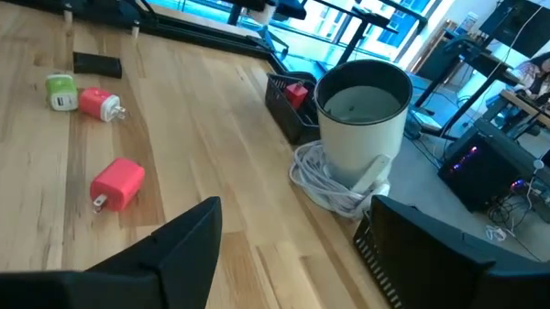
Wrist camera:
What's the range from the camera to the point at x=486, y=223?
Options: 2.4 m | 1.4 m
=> 2.4 m
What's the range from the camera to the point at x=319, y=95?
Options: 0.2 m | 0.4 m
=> 0.4 m
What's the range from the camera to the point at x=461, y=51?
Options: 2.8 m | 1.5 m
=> 2.8 m
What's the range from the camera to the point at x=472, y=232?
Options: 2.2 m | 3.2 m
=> 2.2 m
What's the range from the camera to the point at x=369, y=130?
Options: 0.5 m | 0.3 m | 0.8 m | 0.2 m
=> 0.3 m
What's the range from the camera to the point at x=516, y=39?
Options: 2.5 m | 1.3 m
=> 2.5 m
